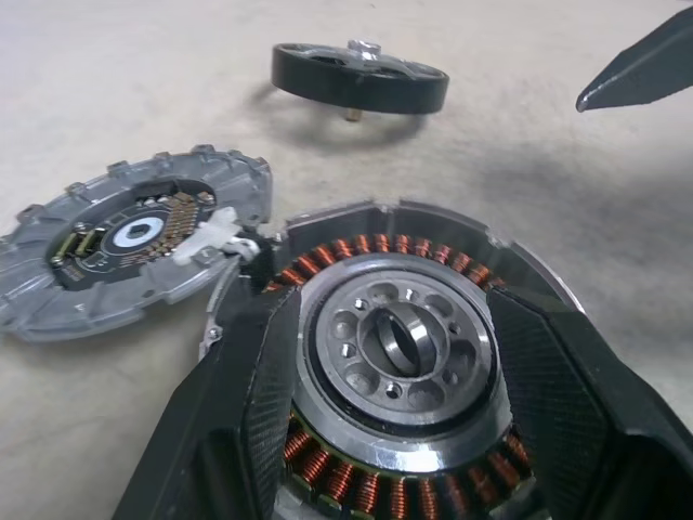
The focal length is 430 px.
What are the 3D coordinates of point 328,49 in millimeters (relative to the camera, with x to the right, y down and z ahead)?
(-9, -105, 207)

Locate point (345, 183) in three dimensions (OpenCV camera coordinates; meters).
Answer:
(0.000, -0.034, 0.183)

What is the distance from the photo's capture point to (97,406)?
0.374ft

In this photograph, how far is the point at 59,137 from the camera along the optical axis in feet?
0.633

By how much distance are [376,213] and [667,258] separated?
0.400 feet

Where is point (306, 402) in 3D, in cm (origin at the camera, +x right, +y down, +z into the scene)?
(-0.9, 3.1, 9.5)

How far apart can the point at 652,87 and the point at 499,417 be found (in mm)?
117

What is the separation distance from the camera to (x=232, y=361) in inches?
2.90

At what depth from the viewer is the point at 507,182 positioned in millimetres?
191

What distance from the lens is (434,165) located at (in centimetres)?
19.6

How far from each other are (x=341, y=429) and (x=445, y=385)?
0.026 meters

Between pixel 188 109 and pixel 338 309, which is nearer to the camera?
pixel 338 309

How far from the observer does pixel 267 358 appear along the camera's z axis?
8.2 centimetres

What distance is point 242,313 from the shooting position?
92 millimetres

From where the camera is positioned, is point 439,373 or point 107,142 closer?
point 439,373

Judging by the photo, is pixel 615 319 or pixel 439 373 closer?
pixel 439 373

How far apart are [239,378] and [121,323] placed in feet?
0.191

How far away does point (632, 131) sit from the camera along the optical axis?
0.228m

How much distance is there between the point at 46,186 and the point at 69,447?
0.114m

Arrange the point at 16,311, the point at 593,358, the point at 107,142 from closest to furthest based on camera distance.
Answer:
the point at 593,358 < the point at 16,311 < the point at 107,142

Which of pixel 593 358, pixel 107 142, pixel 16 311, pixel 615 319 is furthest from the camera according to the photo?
pixel 107 142

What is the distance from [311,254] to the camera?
12.5 cm
